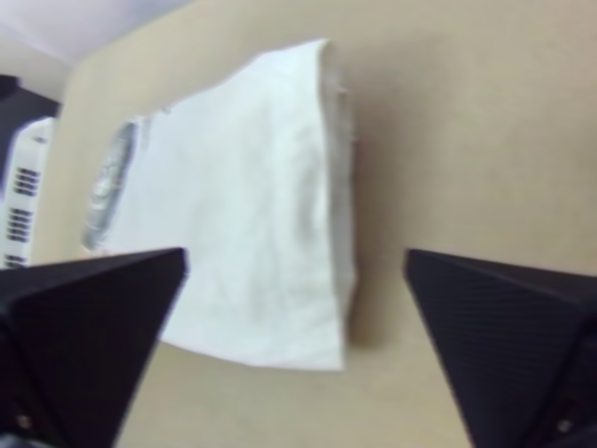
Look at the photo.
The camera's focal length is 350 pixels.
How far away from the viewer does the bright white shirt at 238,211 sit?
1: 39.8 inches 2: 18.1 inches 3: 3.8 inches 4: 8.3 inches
4
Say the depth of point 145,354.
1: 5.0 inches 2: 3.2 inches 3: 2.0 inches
2
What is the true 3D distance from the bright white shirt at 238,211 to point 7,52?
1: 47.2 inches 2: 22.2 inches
1
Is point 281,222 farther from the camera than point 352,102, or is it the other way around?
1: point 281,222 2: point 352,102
2
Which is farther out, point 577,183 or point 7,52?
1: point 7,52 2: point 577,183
1
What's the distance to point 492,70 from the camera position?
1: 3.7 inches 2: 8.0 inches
2
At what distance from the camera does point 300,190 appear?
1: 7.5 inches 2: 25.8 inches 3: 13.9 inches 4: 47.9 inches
1
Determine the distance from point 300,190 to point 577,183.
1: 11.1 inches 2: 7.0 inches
2
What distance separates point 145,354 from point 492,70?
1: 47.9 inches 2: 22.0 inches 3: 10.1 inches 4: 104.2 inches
3
